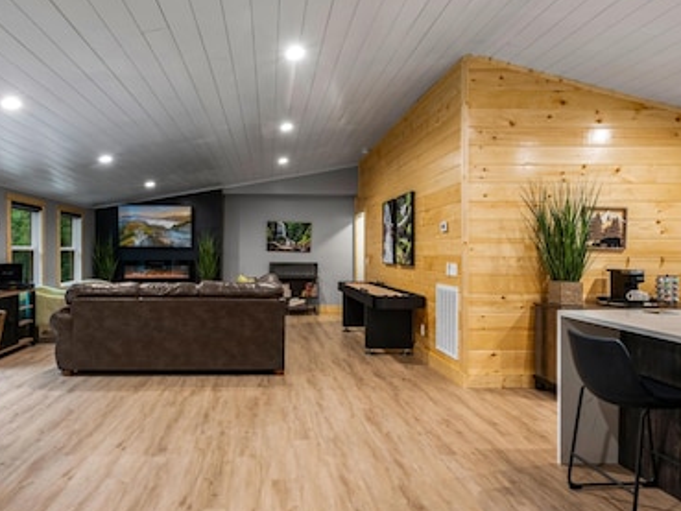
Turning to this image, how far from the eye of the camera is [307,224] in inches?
434

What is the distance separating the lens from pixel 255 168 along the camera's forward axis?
356 inches

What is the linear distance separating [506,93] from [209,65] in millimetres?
2653

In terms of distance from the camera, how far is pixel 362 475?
112 inches

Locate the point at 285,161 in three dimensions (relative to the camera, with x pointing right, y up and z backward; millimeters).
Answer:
(-979, 1572, -8857)

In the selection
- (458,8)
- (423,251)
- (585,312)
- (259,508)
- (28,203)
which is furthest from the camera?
(28,203)

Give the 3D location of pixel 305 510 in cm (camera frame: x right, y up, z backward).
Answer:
(-17, -119, -240)

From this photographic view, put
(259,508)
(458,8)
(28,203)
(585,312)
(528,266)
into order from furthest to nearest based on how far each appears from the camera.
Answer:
(28,203) → (528,266) → (458,8) → (585,312) → (259,508)

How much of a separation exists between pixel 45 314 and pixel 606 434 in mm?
6585

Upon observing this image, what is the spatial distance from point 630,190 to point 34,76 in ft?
16.3

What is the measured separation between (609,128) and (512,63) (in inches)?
41.6

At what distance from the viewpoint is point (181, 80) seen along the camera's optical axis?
3.99 m

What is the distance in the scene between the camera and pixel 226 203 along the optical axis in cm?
1085

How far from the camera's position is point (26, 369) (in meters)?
4.97

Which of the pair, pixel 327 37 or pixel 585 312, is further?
pixel 327 37

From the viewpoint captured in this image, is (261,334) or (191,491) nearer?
(191,491)

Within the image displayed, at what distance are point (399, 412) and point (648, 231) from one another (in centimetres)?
291

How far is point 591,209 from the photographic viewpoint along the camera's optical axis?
16.2 feet

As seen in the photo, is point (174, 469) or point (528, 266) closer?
point (174, 469)

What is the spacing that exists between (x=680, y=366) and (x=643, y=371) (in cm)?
28

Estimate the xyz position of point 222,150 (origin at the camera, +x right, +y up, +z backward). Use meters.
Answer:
(-1.62, 1.41, -6.97)

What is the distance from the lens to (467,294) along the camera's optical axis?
4866 millimetres

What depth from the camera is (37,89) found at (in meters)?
3.47
